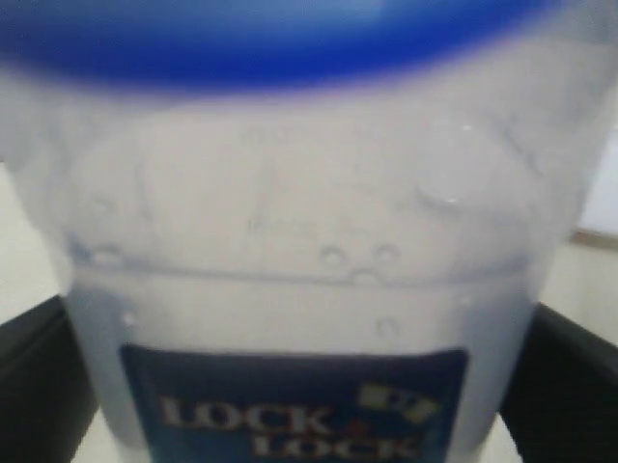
Comparing the spot at (39, 186) and the spot at (576, 273), the more distant object is the spot at (39, 186).
Comparing the spot at (594, 246) and the spot at (613, 326), the more distant object is the spot at (594, 246).
The spot at (593, 285) appears at a camera distance of 9.4 in.
The range from the camera to the spot at (613, 323) is 8.5 in.
Straight-line distance, the spot at (576, 273) to the spot at (39, 186): 12.9 in.
Measured point to point, the spot at (562, 309) and the spot at (613, 323) are 0.8 in apart.
Along the camera's viewing axis, the spot at (562, 309) is 8.8 in out.
